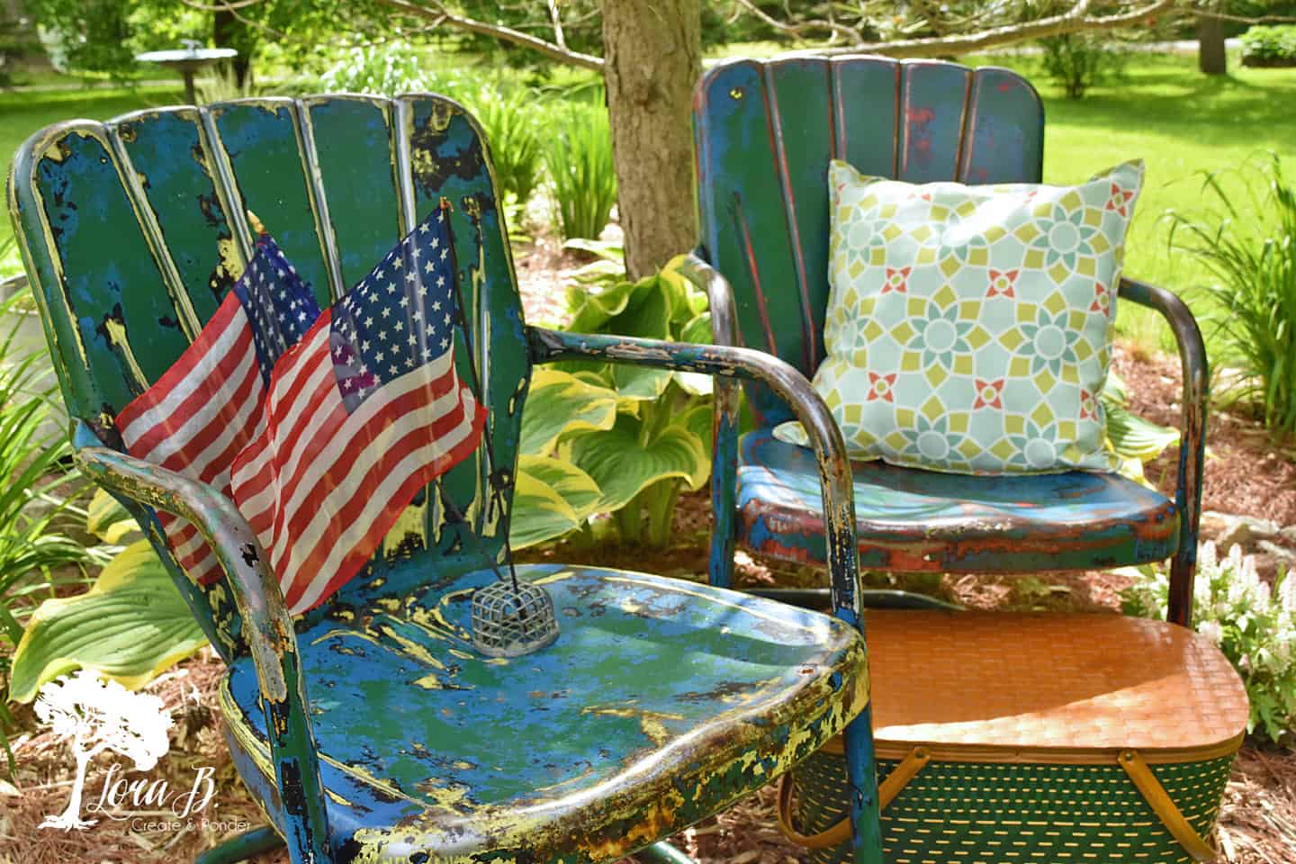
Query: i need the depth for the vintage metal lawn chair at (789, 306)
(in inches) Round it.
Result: roughly 97 in
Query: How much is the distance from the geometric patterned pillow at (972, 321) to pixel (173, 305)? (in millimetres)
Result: roughly 926 mm
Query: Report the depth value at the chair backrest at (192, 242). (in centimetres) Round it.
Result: roughly 187 cm
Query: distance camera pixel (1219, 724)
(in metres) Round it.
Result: roughly 1.98 m
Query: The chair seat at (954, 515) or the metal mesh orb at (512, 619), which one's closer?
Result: the metal mesh orb
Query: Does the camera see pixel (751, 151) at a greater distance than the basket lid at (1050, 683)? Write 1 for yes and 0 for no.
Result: 1
